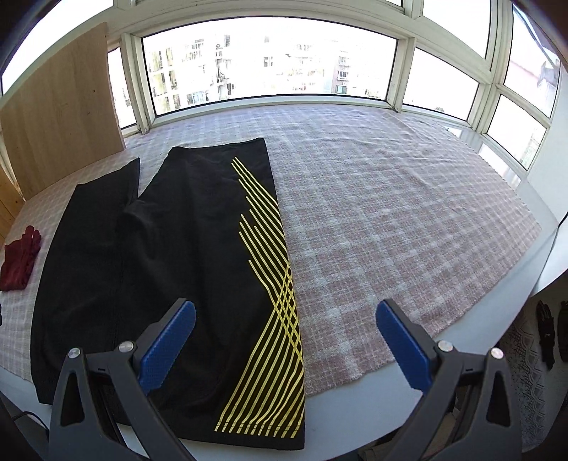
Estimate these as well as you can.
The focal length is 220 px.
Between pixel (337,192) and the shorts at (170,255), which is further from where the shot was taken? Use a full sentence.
When the shorts at (170,255) and pixel (337,192) are compared by camera distance, the farther is pixel (337,192).
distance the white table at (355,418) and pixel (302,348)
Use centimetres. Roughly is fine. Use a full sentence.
Taking depth into account, the white table at (355,418) and pixel (302,348) are 9 cm apart.
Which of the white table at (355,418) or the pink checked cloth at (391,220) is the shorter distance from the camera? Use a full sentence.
Of the two, the white table at (355,418) and the pink checked cloth at (391,220), the one nearest the camera is the white table.
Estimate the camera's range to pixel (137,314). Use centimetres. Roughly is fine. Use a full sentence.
The camera is separated from pixel (137,314) by 19 cm.
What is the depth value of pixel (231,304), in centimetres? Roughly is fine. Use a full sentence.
From the viewpoint of this photo, pixel (231,304) is 20 cm away.
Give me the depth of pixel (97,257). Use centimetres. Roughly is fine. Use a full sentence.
The distance between the lens and pixel (97,257) is 23 cm.
